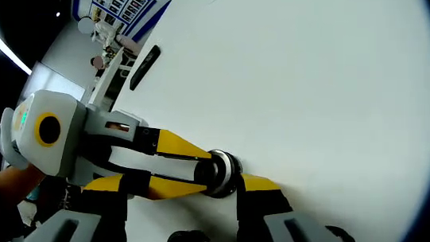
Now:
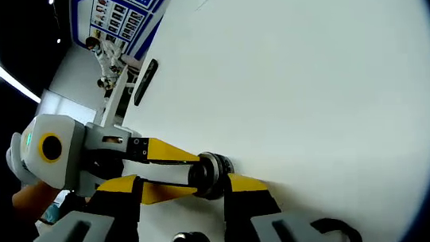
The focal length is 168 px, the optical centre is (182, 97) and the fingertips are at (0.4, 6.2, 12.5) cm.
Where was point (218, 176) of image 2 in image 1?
[230, 175]
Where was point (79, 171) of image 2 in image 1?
[75, 157]
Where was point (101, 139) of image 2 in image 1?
[104, 124]
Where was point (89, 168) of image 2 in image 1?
[87, 154]
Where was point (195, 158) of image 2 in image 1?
[206, 155]
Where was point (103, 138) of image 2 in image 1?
[107, 123]
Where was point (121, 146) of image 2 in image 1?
[127, 135]
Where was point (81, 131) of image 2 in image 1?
[82, 113]
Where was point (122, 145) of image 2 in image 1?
[129, 133]
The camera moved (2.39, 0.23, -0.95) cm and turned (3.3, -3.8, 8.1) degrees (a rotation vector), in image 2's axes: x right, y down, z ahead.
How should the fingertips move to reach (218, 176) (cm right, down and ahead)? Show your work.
Same point in image 1: (230, 175)
Lens distortion: too large to triangulate
Depth ≈ 11.7 cm
Right of the camera ≈ 2.8 cm
Down from the camera ≈ 6.0 cm
Offset = (right, down, depth) − fingertips = (2.8, 6.0, 11.7) − (0.4, 6.2, 12.5) = (2.4, -0.2, -0.8) cm
Between the fingers? maybe
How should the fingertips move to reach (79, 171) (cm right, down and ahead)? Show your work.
Same point in image 1: (75, 157)
Lens distortion: too large to triangulate
Depth ≈ 14.1 cm
Right of the camera ≈ -10.9 cm
Down from the camera ≈ 7.8 cm
Offset = (right, down, depth) − fingertips = (-10.9, 7.8, 14.1) − (0.4, 6.2, 12.5) = (-11.3, 1.6, 1.6) cm
Between the fingers? no
